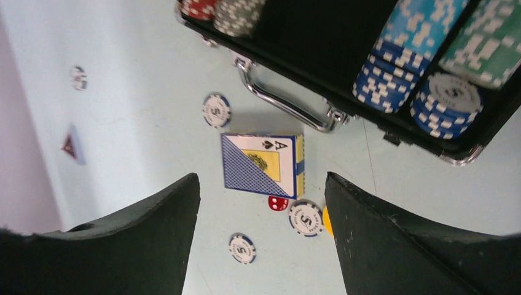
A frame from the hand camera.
Operator: For my lab report, what is the width of the chip near x=306, y=221 (cm)?
Robot: 3.7
Operator: So how far is the chip near x=306, y=221 from the red die near x=277, y=203 (cm)?
Robot: 3.8
Operator: Let me know the depth of the chip near x=306, y=221. Report lengths in cm.
Robot: 28.6
